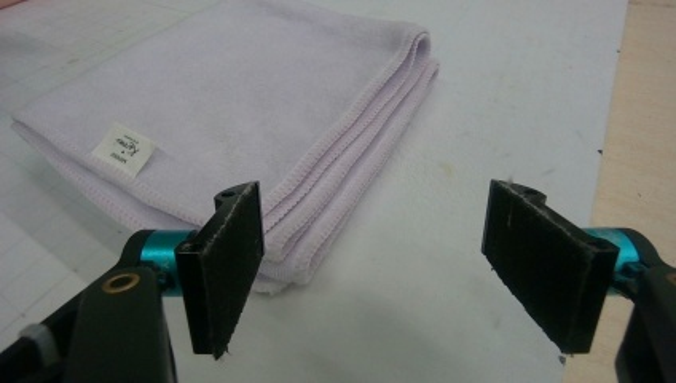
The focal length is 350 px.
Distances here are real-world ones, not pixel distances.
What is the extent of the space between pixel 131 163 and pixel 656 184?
28.3 cm

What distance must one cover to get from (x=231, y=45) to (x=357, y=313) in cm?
18.6

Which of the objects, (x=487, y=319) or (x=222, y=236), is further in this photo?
(x=487, y=319)

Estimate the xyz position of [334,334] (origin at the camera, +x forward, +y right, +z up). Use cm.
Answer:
(13.6, -0.1, -5.6)

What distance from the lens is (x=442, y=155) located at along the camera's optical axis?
0.198 m

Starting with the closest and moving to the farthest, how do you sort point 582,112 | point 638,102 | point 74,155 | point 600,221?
point 74,155 < point 600,221 < point 582,112 < point 638,102

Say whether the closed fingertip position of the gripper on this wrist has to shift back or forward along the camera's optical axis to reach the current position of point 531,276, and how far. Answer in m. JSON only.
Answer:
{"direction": "back", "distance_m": 0.032}

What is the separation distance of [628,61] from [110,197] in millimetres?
379

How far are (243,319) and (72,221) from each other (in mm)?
111

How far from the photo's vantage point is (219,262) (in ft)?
0.234

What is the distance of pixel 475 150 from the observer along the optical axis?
199 millimetres

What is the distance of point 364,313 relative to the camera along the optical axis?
141 mm

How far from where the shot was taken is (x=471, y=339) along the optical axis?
0.437 ft

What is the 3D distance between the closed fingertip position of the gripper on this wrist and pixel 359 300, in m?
0.051

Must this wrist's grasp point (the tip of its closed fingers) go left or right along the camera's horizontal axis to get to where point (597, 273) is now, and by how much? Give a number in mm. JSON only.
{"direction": "right", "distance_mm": 40}

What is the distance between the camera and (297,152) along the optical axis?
0.538ft

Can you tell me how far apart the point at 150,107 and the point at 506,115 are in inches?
8.25

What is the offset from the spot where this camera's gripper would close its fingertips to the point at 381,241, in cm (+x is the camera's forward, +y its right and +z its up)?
(5.0, 1.2, -1.7)

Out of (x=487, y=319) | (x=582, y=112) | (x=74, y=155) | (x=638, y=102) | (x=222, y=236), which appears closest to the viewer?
(x=222, y=236)

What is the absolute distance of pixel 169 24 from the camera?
0.325 meters

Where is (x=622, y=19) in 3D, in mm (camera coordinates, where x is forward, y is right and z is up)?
(294, 243, 146)

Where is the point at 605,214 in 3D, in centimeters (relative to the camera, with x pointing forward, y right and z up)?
(18.9, 14.7, -1.3)

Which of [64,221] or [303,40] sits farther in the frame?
[303,40]

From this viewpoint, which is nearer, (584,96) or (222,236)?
(222,236)

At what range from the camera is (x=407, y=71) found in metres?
0.206

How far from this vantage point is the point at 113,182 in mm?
153

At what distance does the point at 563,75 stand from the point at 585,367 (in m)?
0.200
